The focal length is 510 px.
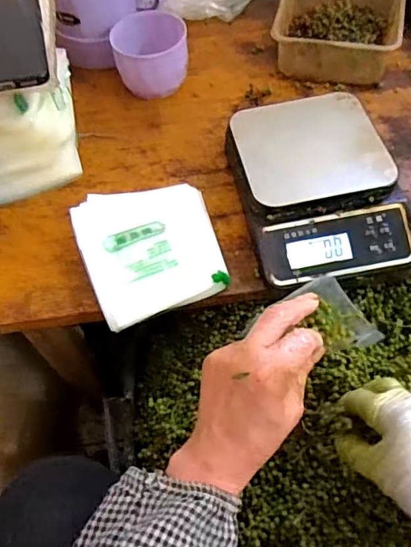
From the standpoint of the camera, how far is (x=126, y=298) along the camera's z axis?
469 millimetres

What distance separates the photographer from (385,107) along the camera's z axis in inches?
25.17

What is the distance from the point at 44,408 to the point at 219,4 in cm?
60.9

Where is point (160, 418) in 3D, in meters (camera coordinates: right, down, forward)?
(-0.046, 0.147, 0.509)

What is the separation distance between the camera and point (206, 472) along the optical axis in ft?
1.039

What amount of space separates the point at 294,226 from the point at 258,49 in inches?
13.50

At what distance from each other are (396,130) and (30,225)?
43.5 centimetres

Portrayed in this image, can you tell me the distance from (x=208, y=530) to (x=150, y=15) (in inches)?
23.17

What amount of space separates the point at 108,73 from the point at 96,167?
0.590ft

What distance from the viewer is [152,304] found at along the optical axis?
1.541 feet

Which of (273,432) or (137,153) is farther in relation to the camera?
(137,153)

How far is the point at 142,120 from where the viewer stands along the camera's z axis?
25.76 inches

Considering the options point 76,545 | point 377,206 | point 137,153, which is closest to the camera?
point 76,545

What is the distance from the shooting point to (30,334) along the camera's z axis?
0.608 meters

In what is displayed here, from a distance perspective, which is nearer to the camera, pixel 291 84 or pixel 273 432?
pixel 273 432

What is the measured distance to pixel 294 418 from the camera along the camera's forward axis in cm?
33.4

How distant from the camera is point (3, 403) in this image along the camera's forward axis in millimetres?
572

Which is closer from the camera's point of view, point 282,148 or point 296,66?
point 282,148

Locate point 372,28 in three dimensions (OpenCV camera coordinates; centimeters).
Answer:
(21.9, -32.1, 69.1)

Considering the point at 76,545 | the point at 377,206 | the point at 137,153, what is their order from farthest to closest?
the point at 137,153
the point at 377,206
the point at 76,545

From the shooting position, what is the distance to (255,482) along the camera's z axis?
43.5cm

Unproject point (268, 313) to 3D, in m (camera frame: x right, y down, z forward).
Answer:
(0.042, 0.027, 0.342)

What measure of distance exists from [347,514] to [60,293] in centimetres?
33.3
